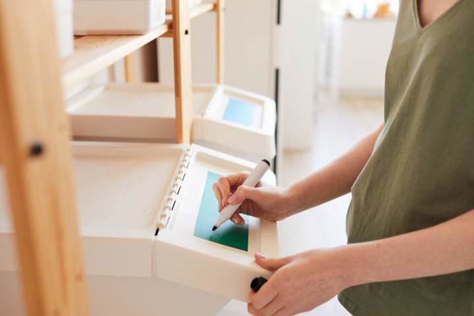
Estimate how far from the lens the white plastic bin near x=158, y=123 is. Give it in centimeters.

About 146.9 cm.

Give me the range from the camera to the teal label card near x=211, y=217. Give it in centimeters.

About 112.3 cm.

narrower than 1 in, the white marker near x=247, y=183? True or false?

True.

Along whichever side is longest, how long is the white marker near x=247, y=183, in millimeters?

About 136 mm.

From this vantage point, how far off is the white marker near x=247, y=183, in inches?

About 45.4 in.

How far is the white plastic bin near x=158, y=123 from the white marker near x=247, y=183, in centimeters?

About 37.2 cm.

